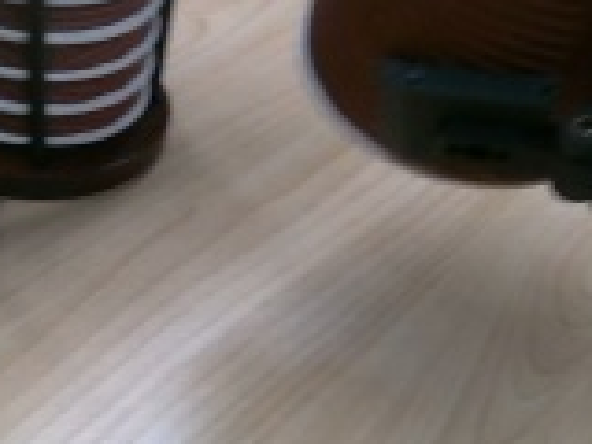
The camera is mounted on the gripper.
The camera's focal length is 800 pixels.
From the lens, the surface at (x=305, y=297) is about 27.7 cm away.
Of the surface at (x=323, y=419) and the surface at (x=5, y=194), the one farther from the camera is the surface at (x=5, y=194).
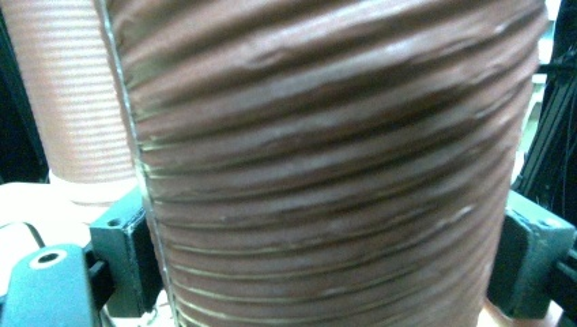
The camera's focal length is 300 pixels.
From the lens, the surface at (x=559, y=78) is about 101.1 cm away.
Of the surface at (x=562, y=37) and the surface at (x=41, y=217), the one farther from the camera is the surface at (x=562, y=37).
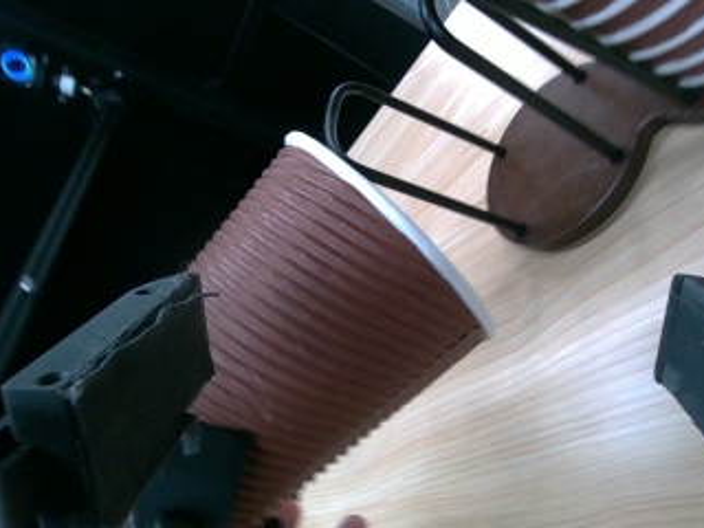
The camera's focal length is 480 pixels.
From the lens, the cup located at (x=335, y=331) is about 11.3 cm away.
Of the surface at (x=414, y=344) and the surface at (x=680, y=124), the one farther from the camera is the surface at (x=680, y=124).
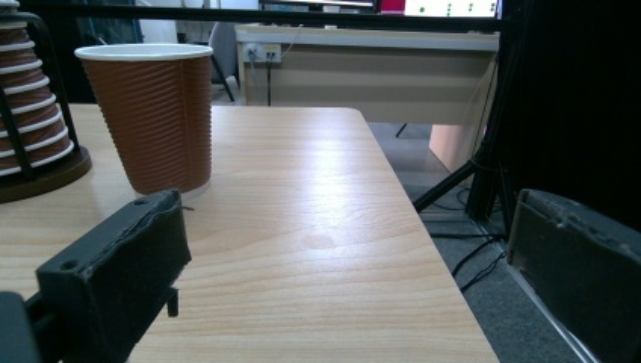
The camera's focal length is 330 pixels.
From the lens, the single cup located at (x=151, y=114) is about 21.6 cm away.
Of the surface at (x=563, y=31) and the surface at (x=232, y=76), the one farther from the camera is the surface at (x=232, y=76).
